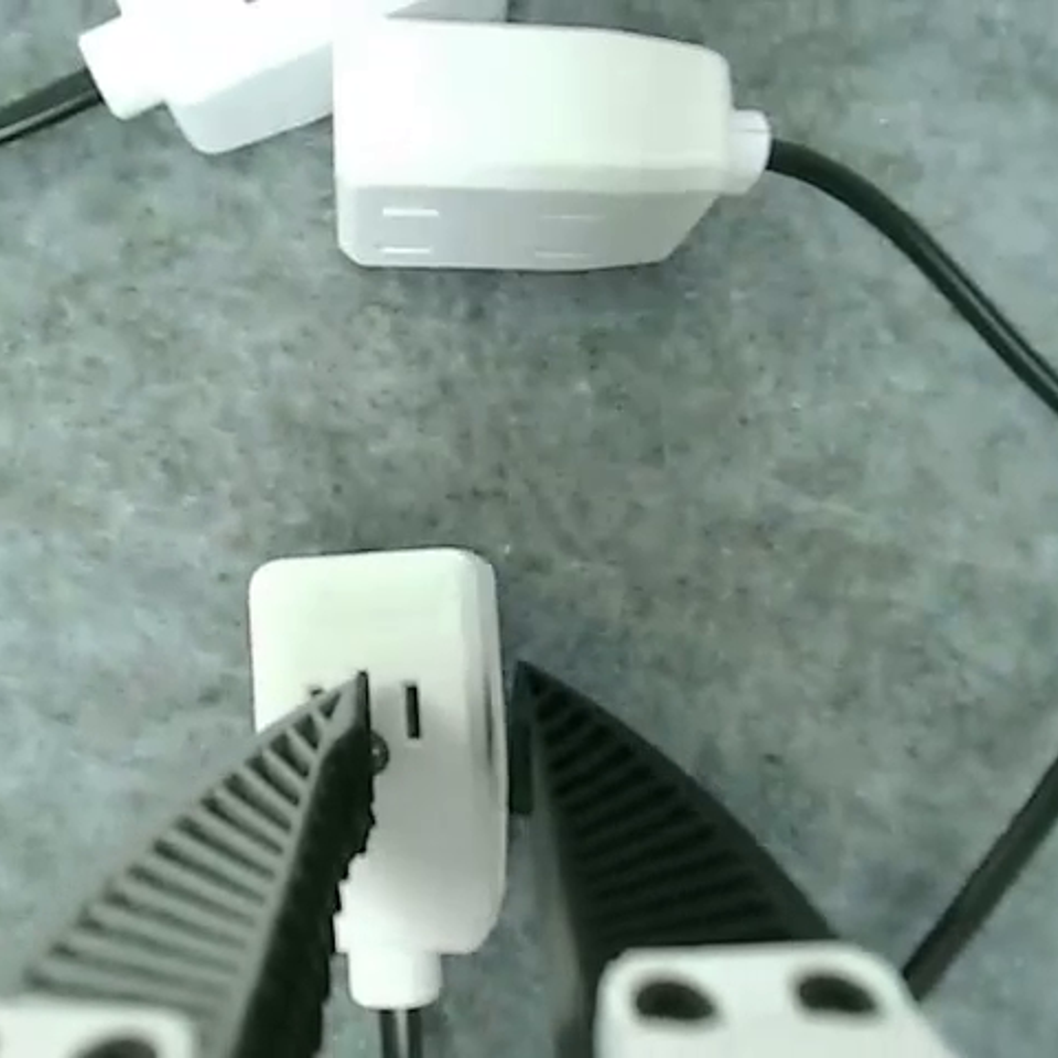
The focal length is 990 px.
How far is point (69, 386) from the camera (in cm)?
14.2
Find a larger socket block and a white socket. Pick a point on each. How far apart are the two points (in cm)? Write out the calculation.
Larger socket block: pixel (530, 146), depth ≈ 11.9 cm
White socket: pixel (375, 631), depth ≈ 12.2 cm
Offset across the image ≈ 6.1 cm
Depth offset = 12.2 - 11.9 = 0.3 cm
Distance = √(offset across the image² + depth offset²) = √(6.1² + 0.3²) = 6.1 cm
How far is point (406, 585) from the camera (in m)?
0.122
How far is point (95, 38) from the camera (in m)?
0.133
